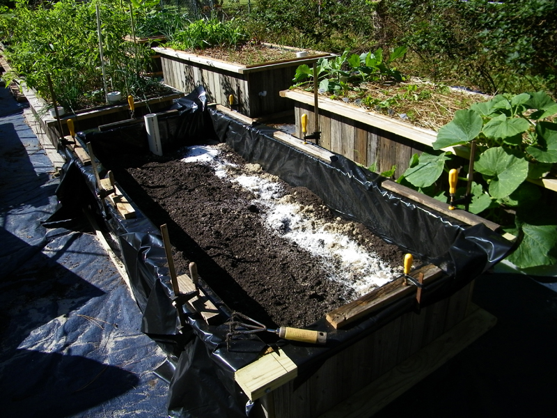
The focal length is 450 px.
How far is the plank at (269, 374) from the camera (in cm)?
135.9
